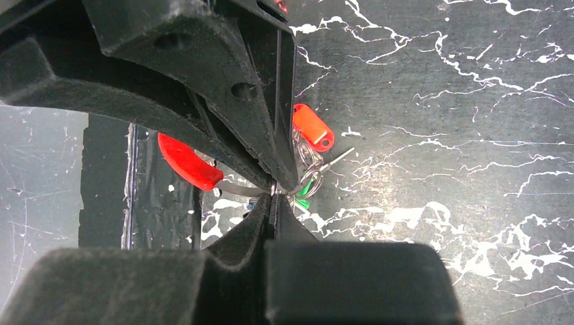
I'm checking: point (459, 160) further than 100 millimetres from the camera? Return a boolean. True
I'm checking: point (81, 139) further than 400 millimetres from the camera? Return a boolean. False
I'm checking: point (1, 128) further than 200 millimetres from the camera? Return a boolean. True
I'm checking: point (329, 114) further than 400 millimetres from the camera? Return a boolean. False
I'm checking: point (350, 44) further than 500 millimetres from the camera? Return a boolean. False
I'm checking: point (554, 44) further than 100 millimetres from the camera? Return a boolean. True
